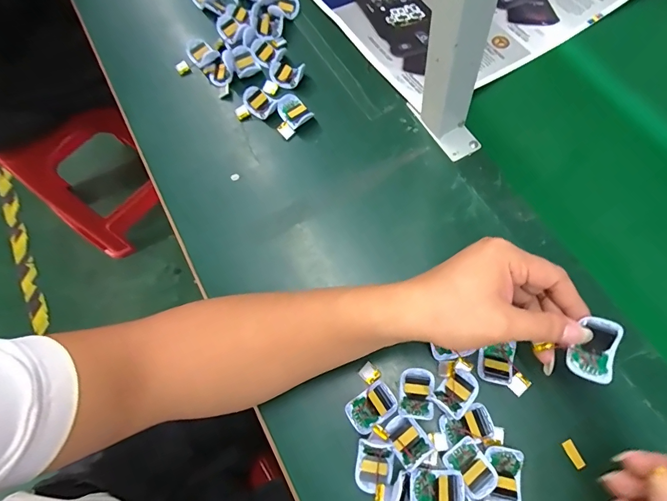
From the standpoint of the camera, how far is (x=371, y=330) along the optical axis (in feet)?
0.956

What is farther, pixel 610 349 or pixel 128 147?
pixel 128 147

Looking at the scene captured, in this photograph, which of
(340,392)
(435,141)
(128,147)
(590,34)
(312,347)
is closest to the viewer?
(312,347)

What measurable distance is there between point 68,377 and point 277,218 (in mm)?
228

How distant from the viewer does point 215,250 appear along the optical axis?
17.54 inches

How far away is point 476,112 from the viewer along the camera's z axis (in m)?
0.487

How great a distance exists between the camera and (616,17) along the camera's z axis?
0.495 meters

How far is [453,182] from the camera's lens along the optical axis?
0.424 m

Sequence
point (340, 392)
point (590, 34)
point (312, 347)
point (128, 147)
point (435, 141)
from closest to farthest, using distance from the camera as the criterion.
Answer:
point (312, 347)
point (340, 392)
point (435, 141)
point (590, 34)
point (128, 147)

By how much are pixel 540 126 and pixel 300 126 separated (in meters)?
0.316

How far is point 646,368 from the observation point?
32.7 centimetres

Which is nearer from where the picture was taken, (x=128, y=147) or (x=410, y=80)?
(x=410, y=80)

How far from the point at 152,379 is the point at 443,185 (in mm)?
323

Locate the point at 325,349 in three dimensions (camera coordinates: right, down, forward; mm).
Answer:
(-5, 75, 304)

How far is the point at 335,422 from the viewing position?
38.0cm

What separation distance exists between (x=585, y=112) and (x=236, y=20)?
474 millimetres

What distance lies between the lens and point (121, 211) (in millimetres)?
1240

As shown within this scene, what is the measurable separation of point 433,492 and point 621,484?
0.134m

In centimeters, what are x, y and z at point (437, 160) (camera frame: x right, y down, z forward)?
(11.7, -10.0, 43.7)

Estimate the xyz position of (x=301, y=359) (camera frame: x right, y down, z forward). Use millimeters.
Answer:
(-23, 82, 307)

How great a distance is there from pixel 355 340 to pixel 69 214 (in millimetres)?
1141

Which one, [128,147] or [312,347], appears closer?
[312,347]

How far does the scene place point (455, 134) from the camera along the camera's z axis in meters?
0.443
